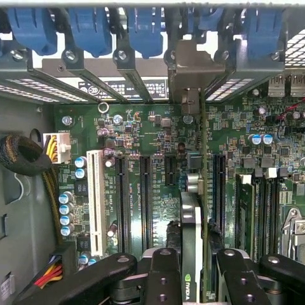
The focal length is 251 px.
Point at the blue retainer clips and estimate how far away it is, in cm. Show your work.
Pixel: (136, 29)
Edge pixels: (128, 33), (160, 31)
Size in pixels = √((160 − 128)² + (33 − 31)²) = 32 px
Actual size ≈ 1.1 cm
Distance from the camera = focal length × actual size / size in pixels = 251 × 1.1 / 32 = 8.6 cm
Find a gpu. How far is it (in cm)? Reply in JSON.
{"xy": [192, 229], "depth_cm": 13.7}
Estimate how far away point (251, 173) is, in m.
0.211
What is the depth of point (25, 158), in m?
0.151
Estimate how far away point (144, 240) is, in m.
0.216
